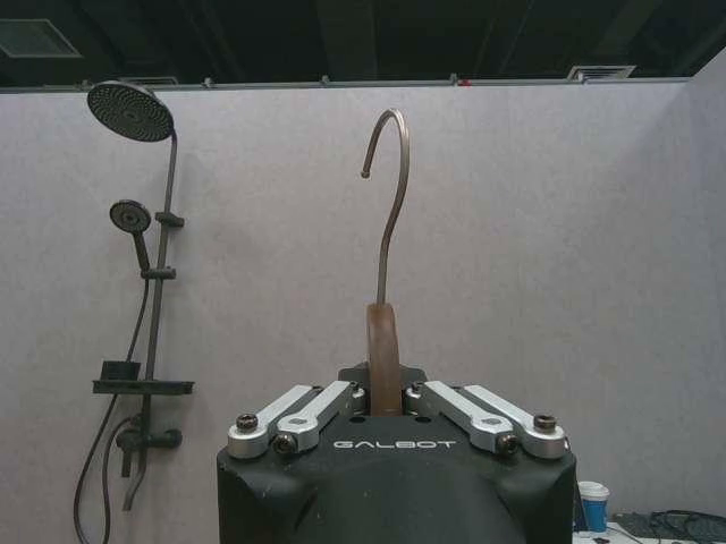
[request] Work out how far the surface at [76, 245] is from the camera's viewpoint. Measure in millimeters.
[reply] About 1548 mm.
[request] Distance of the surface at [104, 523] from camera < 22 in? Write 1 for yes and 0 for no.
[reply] 0
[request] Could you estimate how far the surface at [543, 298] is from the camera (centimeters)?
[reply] About 142.8 cm.
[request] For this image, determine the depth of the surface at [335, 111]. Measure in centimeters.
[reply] About 159.8 cm.
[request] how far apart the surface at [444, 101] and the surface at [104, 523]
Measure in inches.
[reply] About 70.3 in.
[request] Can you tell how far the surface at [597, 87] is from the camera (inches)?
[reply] About 57.0 in.
